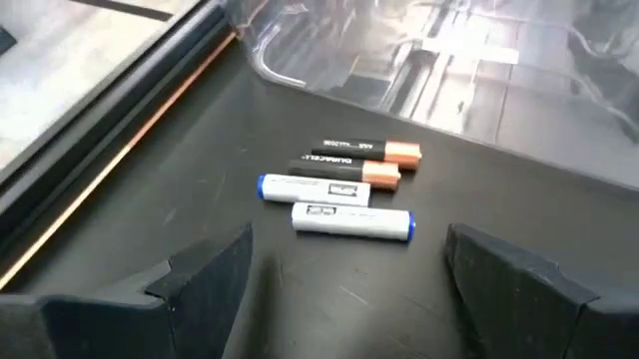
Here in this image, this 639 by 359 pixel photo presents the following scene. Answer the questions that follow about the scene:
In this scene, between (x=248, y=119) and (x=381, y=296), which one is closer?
(x=381, y=296)

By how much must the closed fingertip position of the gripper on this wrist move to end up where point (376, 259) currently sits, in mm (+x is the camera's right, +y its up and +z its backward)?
(10, -9, -8)

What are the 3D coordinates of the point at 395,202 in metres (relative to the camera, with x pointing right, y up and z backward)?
(0.029, -0.008, -0.128)

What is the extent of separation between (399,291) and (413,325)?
11 mm

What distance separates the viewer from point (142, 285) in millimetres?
62

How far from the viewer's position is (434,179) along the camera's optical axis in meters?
0.131

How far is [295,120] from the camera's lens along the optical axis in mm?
157

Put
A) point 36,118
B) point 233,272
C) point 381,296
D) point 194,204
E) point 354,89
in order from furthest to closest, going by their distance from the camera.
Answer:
point 36,118
point 354,89
point 194,204
point 381,296
point 233,272

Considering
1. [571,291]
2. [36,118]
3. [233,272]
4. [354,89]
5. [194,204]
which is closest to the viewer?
[571,291]

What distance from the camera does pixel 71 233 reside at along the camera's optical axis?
0.136m

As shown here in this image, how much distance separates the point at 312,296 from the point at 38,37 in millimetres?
2553

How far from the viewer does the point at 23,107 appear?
1.533 m

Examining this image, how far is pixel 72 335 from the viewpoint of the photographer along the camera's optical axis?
0.126 ft

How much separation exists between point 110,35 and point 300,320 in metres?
2.220

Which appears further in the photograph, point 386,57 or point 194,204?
point 386,57

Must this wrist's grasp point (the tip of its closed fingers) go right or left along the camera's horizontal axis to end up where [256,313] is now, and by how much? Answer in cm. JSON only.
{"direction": "left", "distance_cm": 3.3}

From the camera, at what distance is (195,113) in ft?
0.545

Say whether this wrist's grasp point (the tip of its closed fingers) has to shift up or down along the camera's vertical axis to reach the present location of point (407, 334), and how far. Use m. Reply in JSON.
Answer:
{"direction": "down", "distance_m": 0.030}

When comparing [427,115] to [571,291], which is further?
[427,115]

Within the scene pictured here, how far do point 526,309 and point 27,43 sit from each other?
2600 mm

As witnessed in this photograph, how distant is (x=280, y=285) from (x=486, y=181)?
0.295 feet

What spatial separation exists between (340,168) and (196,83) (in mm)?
104

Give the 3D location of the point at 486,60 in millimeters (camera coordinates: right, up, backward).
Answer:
(84, 63, -164)

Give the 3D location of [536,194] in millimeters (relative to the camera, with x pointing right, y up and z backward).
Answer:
(82, -5, -123)

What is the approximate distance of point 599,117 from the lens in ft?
0.455

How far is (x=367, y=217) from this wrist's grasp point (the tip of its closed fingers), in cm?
1.1

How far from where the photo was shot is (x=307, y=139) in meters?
0.149
